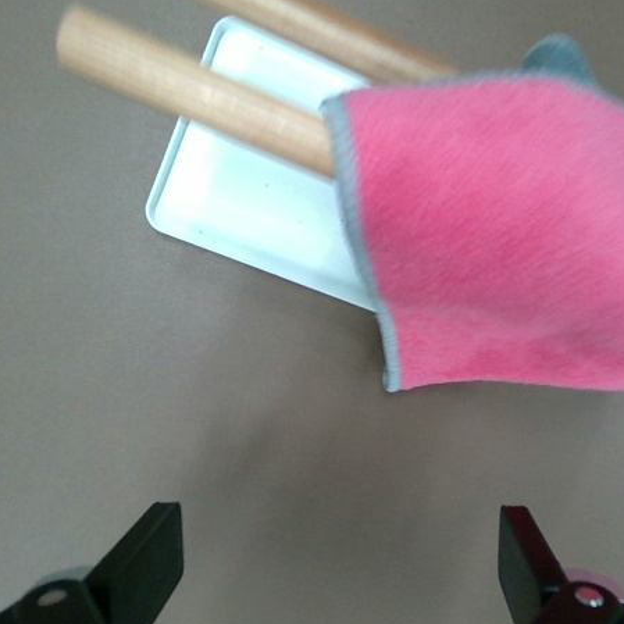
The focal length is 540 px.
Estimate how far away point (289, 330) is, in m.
0.263
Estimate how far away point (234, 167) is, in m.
0.253
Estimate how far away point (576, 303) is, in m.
0.152
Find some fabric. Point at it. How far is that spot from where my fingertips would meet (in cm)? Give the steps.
Where the fingertips would meet: at (343, 516), depth ≈ 16.4 cm
Fabric: at (546, 236), depth ≈ 14.2 cm
Forward = object depth - fingertip depth = 14.2 - 16.4 = -2.2 cm
Right of the fingertips ≈ 5.5 cm
Down from the fingertips ≈ -8.2 cm
Distance = √(forward² + right² + down²) = √((-2.2)² + 5.5² + (-8.2)²) = 10.1 cm
